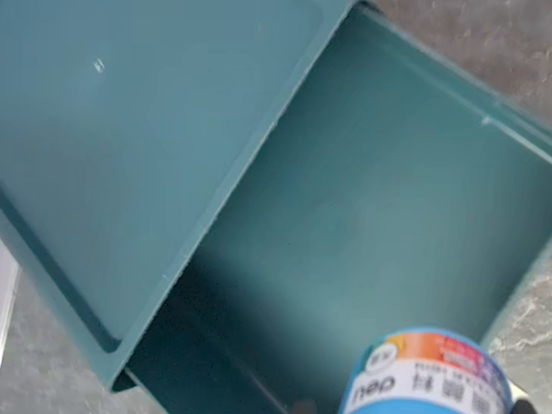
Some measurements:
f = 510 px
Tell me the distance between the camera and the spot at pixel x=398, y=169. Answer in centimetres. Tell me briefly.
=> It's about 24.6 centimetres away.
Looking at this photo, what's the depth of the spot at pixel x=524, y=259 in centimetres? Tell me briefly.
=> Maybe 21.7 centimetres.
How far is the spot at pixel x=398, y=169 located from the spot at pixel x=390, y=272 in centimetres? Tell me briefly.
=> Looks like 4.8 centimetres.
